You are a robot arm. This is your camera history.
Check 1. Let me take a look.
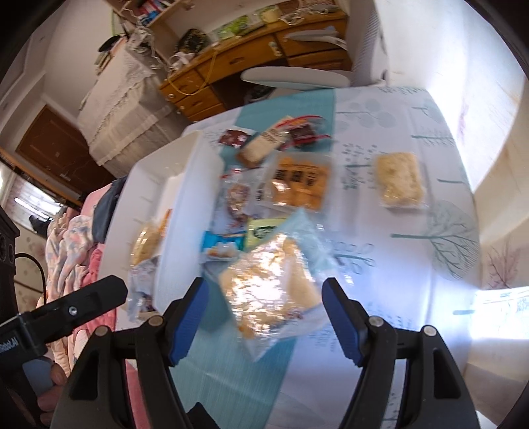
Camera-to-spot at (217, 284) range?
11.1 inches

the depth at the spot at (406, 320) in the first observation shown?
6.4 inches

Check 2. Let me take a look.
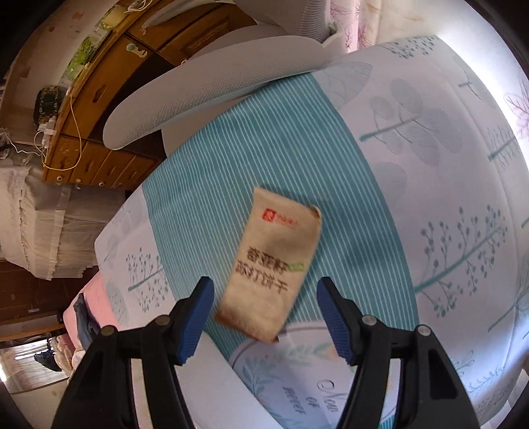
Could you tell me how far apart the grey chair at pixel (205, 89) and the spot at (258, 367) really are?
10.4 inches

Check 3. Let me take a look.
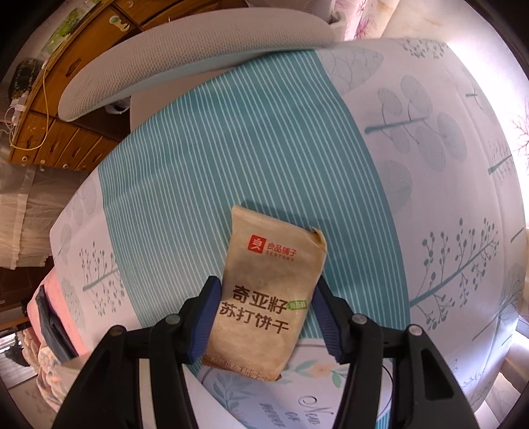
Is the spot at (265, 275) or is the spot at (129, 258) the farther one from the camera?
the spot at (129, 258)

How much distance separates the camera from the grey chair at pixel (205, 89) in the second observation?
5.3 inches

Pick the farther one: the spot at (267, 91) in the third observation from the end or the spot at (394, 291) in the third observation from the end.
the spot at (267, 91) in the third observation from the end

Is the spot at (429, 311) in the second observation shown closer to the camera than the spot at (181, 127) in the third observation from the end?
yes

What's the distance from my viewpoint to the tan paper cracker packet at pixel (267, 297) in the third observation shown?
4.7 inches

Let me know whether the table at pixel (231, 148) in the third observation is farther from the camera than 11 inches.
no

